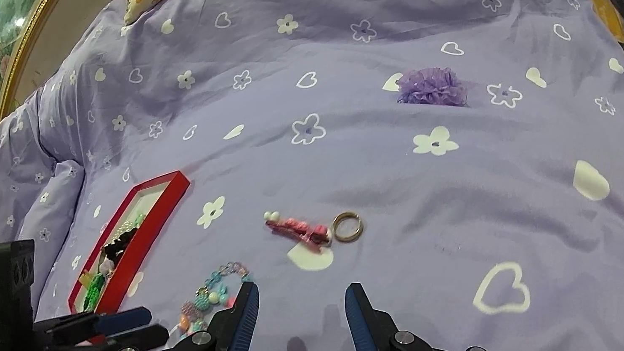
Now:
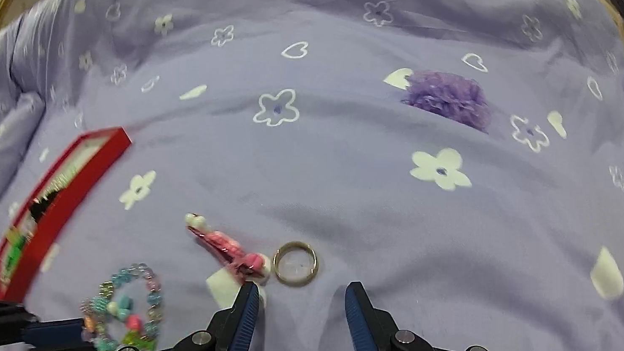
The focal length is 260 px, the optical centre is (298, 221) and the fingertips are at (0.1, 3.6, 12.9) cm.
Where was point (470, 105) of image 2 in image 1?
[447, 89]
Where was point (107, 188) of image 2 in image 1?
[179, 219]
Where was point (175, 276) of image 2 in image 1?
[261, 259]
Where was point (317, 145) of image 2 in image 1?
[344, 149]
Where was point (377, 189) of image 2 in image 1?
[392, 167]
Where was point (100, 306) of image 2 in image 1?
[200, 301]
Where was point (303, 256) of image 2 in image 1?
[351, 221]
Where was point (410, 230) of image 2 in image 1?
[420, 183]
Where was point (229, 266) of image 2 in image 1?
[304, 237]
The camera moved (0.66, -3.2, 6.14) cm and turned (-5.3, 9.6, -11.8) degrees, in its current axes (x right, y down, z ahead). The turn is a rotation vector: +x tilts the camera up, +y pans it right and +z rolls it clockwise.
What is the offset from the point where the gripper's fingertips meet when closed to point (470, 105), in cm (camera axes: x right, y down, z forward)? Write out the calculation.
Match in image 1: (447, 89)
Lens distortion: too large to triangulate
Depth by eye ≈ 15.3 cm
Right of the camera ≈ 13.3 cm
Down from the camera ≈ -9.0 cm
Offset = (right, down, depth) − fingertips = (13.3, -9.0, 15.3) − (0.1, 3.6, 12.9) = (13.2, -12.6, 2.4) cm
Would the fingertips close on that exact spot? no
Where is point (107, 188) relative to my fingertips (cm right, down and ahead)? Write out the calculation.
Match in image 1: (179, 219)
Lens distortion: too large to triangulate
Depth by eye ≈ 22.0 cm
Right of the camera ≈ -20.4 cm
Down from the camera ≈ -3.6 cm
Offset = (right, down, depth) − fingertips = (-20.4, -3.6, 22.0) − (0.1, 3.6, 12.9) = (-20.5, -7.2, 9.1) cm
Would the fingertips close on that exact spot? no
